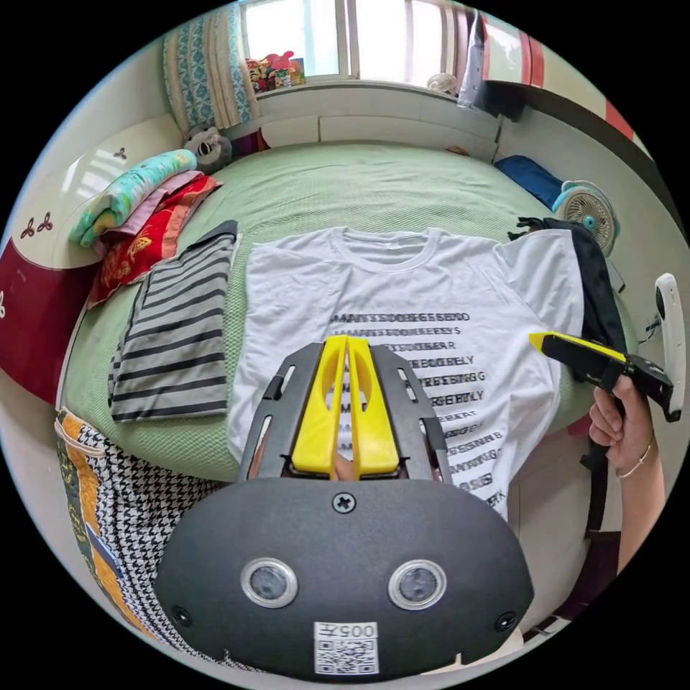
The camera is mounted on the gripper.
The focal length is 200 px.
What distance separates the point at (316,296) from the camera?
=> 35.7 cm
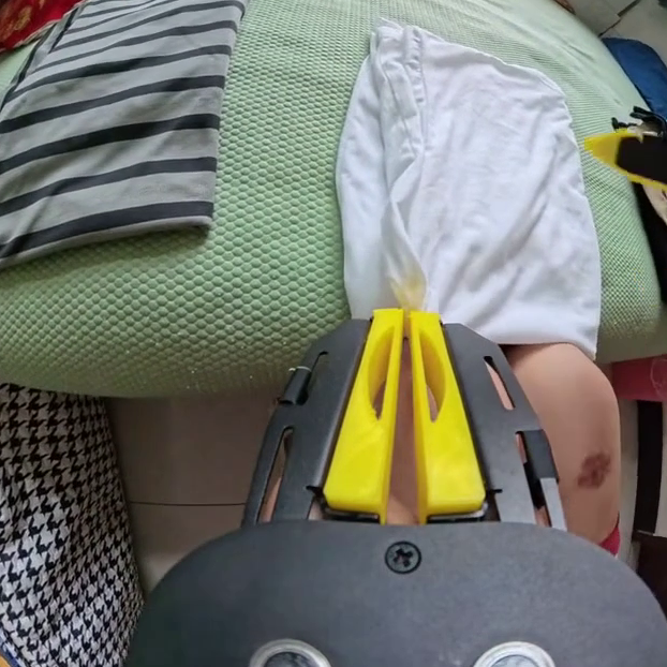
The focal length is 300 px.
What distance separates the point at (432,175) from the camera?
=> 26.5 cm
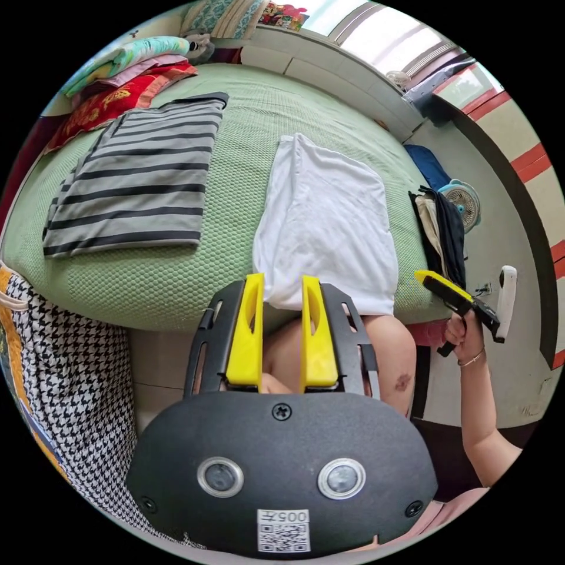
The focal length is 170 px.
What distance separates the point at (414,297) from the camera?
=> 40.2 cm
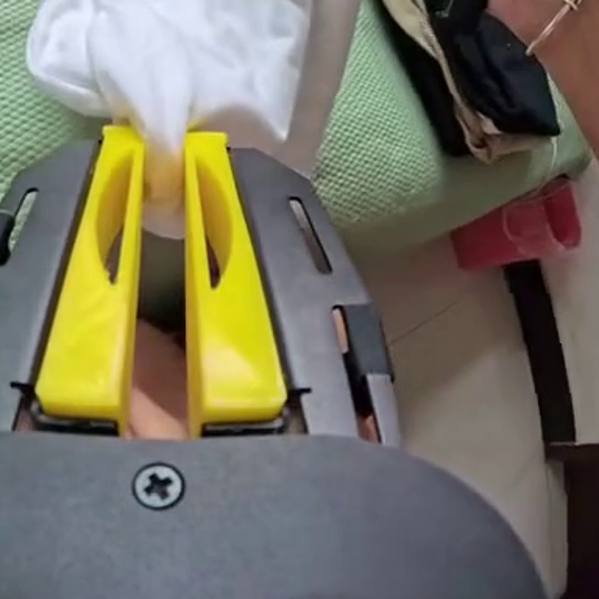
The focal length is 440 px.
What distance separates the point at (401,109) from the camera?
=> 53.2 cm
